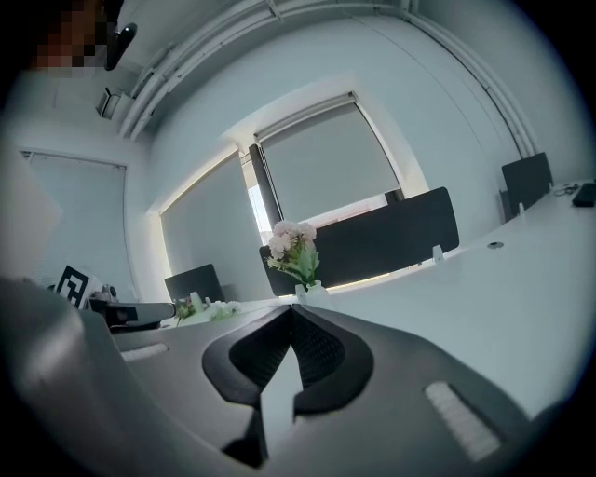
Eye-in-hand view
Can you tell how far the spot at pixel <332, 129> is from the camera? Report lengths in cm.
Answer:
69.8 centimeters
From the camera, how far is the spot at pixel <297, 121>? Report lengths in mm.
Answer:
738 millimeters
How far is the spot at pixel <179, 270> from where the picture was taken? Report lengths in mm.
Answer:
1123 millimeters
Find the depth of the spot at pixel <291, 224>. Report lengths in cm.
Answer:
34.0 centimeters
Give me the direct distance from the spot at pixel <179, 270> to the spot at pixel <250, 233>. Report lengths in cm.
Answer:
98.1 centimeters
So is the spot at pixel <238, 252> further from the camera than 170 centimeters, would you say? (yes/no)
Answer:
no
